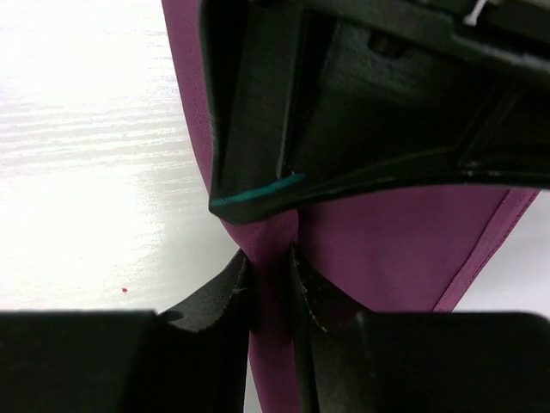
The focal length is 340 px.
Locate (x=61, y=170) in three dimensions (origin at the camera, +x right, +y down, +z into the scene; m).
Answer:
(-0.084, -0.014, 0.132)

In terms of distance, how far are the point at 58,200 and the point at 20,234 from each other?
2.0cm

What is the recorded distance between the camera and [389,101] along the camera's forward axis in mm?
67

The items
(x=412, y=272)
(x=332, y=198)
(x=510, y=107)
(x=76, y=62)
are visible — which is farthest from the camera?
(x=412, y=272)

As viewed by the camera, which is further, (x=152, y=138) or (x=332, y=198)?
(x=152, y=138)

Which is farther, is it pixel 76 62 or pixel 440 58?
pixel 76 62

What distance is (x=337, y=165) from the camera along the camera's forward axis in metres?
0.083

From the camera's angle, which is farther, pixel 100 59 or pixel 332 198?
pixel 100 59

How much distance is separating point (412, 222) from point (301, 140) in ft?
0.349

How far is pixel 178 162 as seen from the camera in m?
0.141

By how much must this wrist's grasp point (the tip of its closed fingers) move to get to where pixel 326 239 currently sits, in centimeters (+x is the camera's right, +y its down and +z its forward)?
(2.7, -0.6, 0.9)

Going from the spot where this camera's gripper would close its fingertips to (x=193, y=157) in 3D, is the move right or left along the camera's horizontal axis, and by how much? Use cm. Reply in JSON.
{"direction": "left", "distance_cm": 3.2}

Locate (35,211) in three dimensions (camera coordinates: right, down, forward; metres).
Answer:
(-0.095, 0.002, 0.132)

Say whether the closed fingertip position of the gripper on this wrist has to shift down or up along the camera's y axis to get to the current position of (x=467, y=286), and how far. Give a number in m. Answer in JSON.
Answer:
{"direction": "down", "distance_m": 0.022}

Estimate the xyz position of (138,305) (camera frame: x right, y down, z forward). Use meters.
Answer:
(-0.059, 0.043, 0.147)

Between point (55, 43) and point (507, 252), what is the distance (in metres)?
0.237

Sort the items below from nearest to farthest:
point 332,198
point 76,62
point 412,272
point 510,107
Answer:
1. point 510,107
2. point 332,198
3. point 76,62
4. point 412,272

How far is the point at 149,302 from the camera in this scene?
148 millimetres

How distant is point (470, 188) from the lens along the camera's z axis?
0.555 feet

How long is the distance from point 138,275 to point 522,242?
203 mm

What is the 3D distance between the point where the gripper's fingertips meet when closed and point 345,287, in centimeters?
4.5

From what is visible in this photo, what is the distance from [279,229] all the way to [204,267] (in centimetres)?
4.2

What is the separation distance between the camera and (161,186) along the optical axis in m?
0.141

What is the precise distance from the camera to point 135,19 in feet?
0.424

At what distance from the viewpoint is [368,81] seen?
0.221 ft

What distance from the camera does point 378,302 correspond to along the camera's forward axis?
0.172 meters

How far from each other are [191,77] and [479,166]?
0.346 feet
